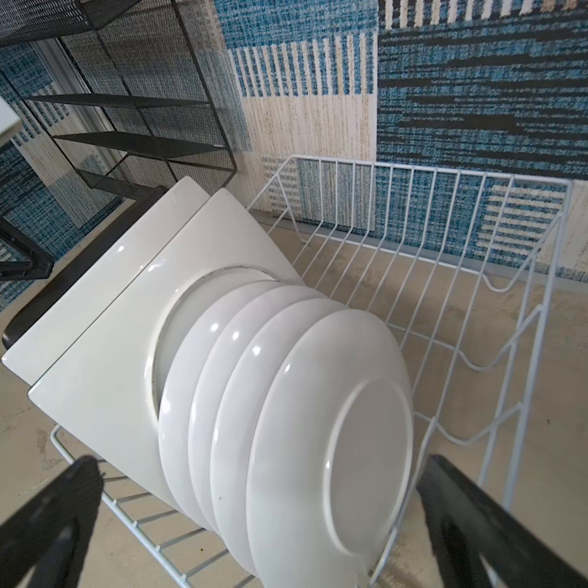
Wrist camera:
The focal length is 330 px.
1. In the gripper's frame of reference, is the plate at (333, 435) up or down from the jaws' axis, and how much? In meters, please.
0.081 m down
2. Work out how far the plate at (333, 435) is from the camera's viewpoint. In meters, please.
roughly 0.206 m
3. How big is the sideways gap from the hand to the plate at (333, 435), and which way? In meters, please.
0.047 m right
